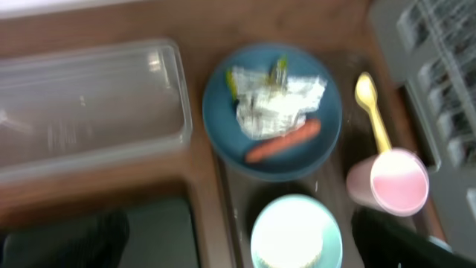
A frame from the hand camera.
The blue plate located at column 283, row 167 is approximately 20.1 centimeters in width.
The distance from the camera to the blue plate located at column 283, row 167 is 34.5 centimeters.
